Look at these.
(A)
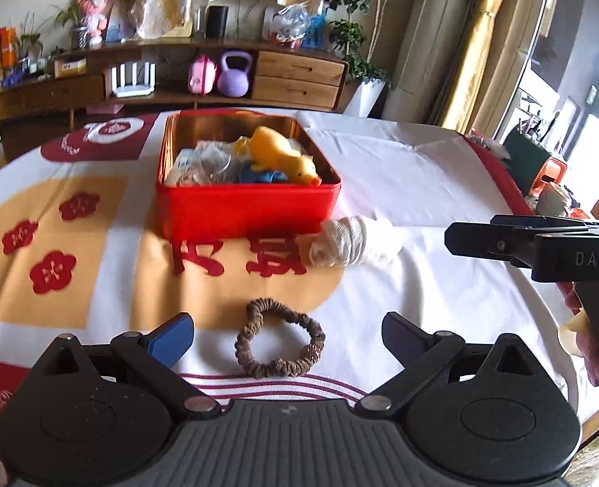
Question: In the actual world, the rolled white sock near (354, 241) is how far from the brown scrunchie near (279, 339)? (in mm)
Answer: About 109 mm

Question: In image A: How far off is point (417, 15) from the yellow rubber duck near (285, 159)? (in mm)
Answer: About 1825 mm

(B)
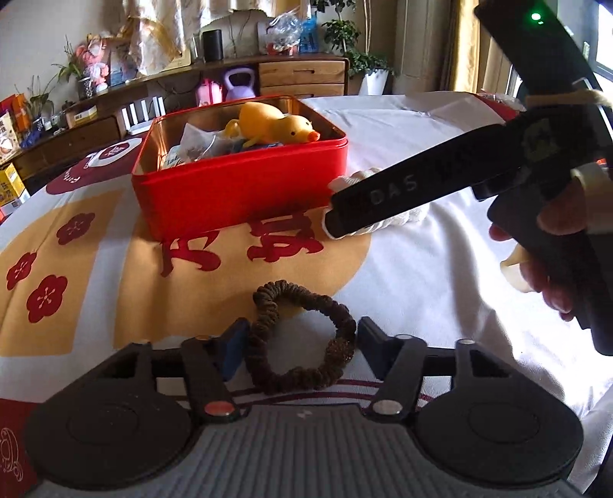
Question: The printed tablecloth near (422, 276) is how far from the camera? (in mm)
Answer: About 195 mm

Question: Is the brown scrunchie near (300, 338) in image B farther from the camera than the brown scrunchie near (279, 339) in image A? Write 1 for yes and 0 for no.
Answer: 0

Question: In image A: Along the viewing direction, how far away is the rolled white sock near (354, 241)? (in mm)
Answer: About 269 mm

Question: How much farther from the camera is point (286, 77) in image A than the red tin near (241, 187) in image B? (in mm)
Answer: 1258 mm

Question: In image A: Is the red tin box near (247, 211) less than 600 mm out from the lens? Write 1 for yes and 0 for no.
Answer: 1

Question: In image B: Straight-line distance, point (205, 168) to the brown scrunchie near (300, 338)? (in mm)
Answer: About 134 mm

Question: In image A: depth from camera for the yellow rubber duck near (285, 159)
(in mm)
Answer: About 289 mm

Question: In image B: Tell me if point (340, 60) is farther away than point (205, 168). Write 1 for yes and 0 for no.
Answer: 1

